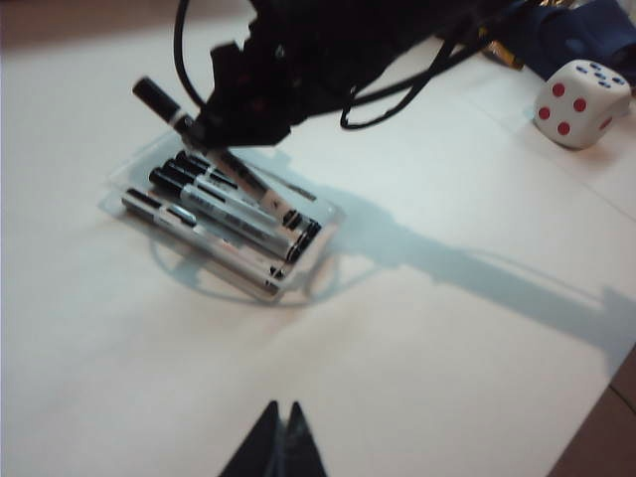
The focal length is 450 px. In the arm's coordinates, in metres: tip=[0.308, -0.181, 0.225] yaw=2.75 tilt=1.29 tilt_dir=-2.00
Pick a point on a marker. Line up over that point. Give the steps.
Marker: at (171, 218)
Where the gripper would land: below the picture
Error right in the picture ≈ -0.091 m
Error up in the picture ≈ 0.219 m
Picture right, in the arm's axes = (cos(yaw), sin(yaw)) = (cos(2.75), sin(2.75)) = (-0.924, 0.382)
Picture up, in the arm's axes = (-sin(yaw), cos(yaw)) = (-0.382, -0.924)
Move = error right × picture right + error up × picture up = -0.091 × (-0.924, 0.382) + 0.219 × (-0.382, -0.924) = (0.000, -0.237) m
New position = tip + move = (0.308, -0.181) + (0.000, -0.237) = (0.308, -0.418) m
Distance to move = √(0.000² + (-0.237)²) = 0.237 m
Lined up already (within 0.02 m)? 0.237 ≥ 0.02, so no
